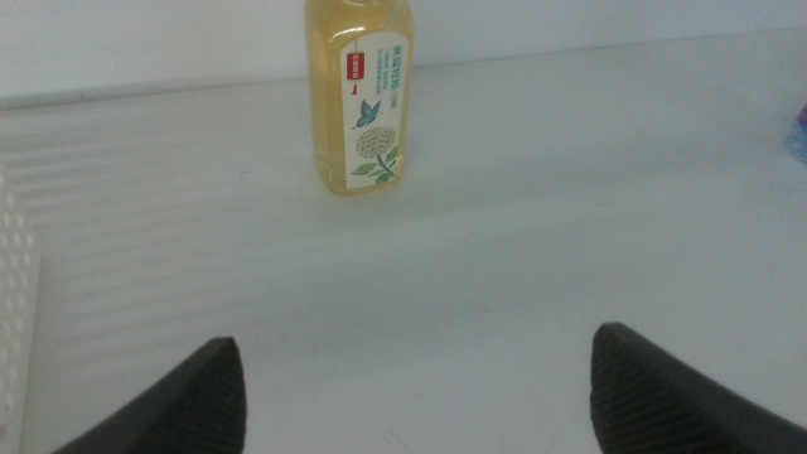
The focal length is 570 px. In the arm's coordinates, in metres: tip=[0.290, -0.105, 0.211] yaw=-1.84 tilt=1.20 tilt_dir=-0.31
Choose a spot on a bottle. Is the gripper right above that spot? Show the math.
Bottle: pixel (359, 30)
Where the gripper would land: below the image
Gap right in the image ≈ -0.022 m
Gap up in the image ≈ 0.242 m
Image right, in the arm's axes = (cos(yaw), sin(yaw)) = (cos(-1.84), sin(-1.84)) = (-0.266, -0.964)
Image up, in the arm's axes = (-sin(yaw), cos(yaw)) = (0.964, -0.266)
Move = gap right · image right + gap up · image up = -0.022 · (-0.266, -0.964) + 0.242 · (0.964, -0.266) = (0.239, -0.043) m
New position = tip + move = (0.290, -0.105) + (0.239, -0.043) = (0.529, -0.148) m
Length of the move = √(0.239² + (-0.043)²) = 0.243 m
Lined up (within 0.02 m)? 0.243 ≥ 0.02, so no
